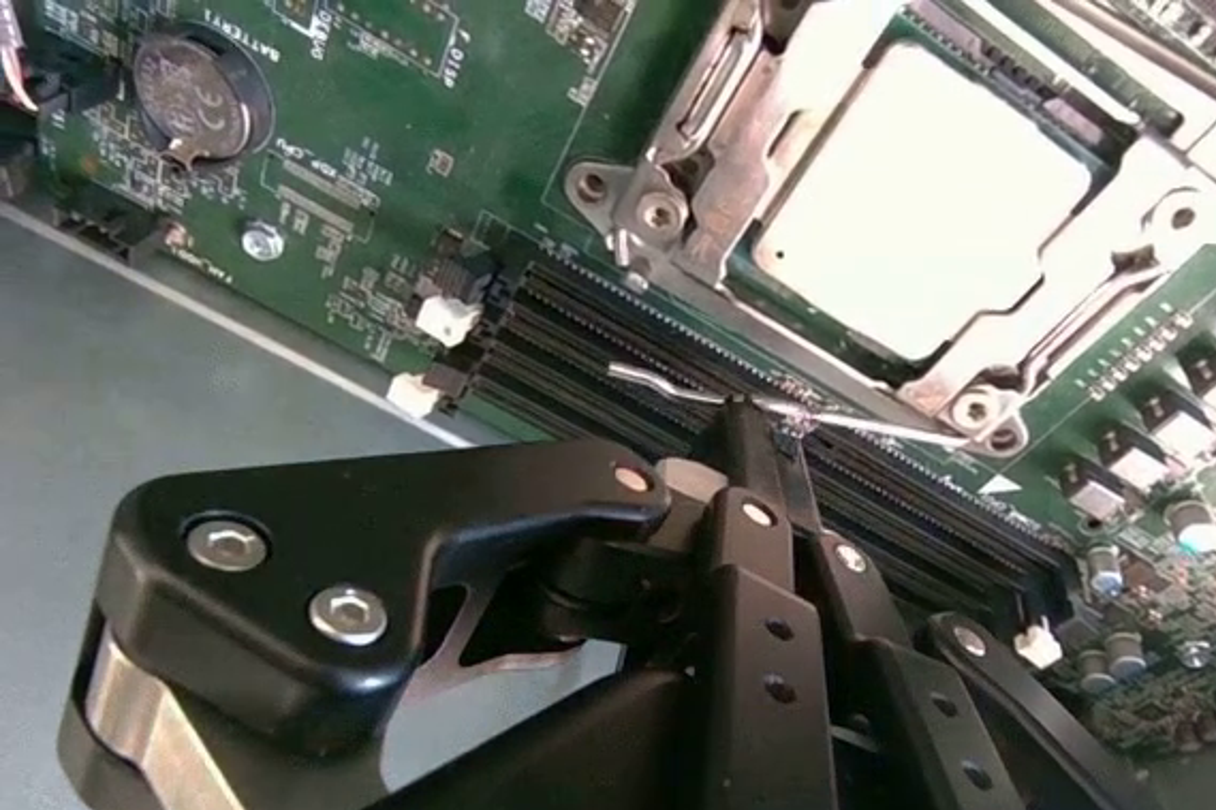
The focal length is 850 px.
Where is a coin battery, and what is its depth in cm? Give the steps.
Position in the image: (191, 90)
Opposite edges: (139, 109), (263, 78)
Size in pixels = √((263 − 139)² + (109 − 78)²) = 128 px
Real size ≈ 2.3 cm
Distance = focal length × real size / size in pixels = 850 × 2.3 / 128 = 15.3 cm
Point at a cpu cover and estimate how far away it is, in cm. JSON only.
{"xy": [706, 116], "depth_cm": 13.2}
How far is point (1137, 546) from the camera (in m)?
0.186
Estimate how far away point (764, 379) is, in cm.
17.1
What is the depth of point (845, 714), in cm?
9.9
